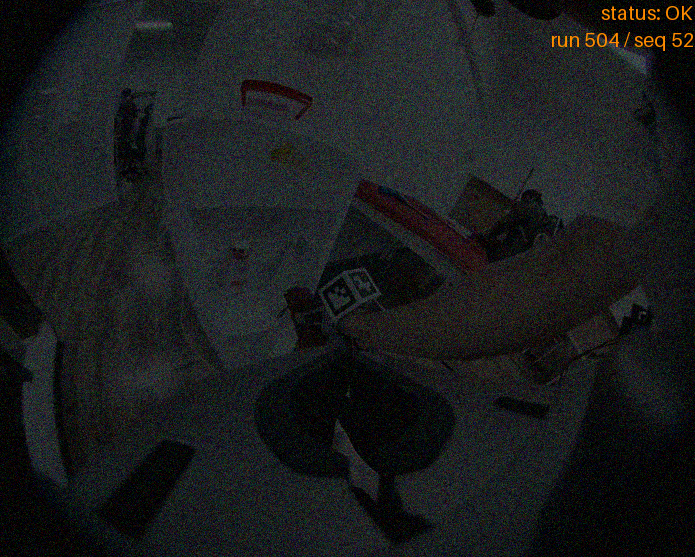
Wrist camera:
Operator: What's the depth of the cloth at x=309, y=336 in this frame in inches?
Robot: The depth at the cloth at x=309, y=336 is 14.5 inches.
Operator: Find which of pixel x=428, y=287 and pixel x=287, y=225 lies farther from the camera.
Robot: Between pixel x=428, y=287 and pixel x=287, y=225, the object deeper in the scene is pixel x=428, y=287.
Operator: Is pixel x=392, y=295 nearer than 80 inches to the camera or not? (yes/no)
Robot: yes
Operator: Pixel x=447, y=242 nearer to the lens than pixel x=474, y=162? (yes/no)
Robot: yes
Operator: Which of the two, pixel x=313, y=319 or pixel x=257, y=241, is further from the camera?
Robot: Checking pixel x=313, y=319 against pixel x=257, y=241, the farther from the camera turns out to be pixel x=313, y=319.
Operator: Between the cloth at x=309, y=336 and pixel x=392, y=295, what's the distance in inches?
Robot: Pixel x=392, y=295 lies at a distance from the cloth at x=309, y=336 of about 47.4 inches.
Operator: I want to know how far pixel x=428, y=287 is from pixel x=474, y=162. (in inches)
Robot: Between pixel x=428, y=287 and pixel x=474, y=162, the distance is 66.9 inches.
